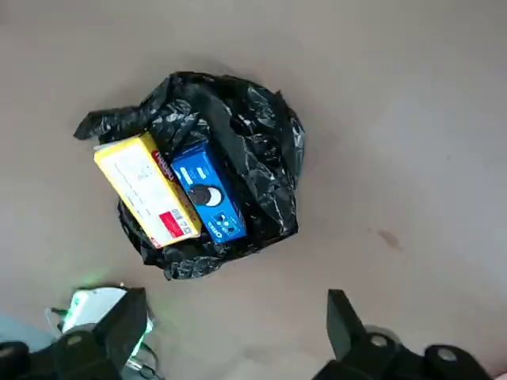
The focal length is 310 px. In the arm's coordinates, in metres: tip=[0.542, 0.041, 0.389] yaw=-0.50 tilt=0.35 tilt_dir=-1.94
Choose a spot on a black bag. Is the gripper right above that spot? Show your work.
Black bag: pixel (253, 134)
Going straight down, the gripper lands at: (241, 131)
Error right in the image ~ 0.017 m
Error up in the image ~ -0.007 m
Image right, in the arm's axes = (cos(yaw), sin(yaw)) = (cos(-0.50), sin(-0.50)) = (0.878, -0.479)
Image up, in the arm's axes = (-sin(yaw), cos(yaw)) = (0.479, 0.878)
Move = error right * image right + error up * image up = 0.017 * (0.878, -0.479) + (-0.007) * (0.479, 0.878) = (0.012, -0.014) m
New position = tip + move = (0.542, 0.041) + (0.012, -0.014) = (0.554, 0.027) m
Length of the move = sqrt(0.012**2 + (-0.014)**2) = 0.018 m
Lined up (within 0.02 m)? 0.018 < 0.02, so yes
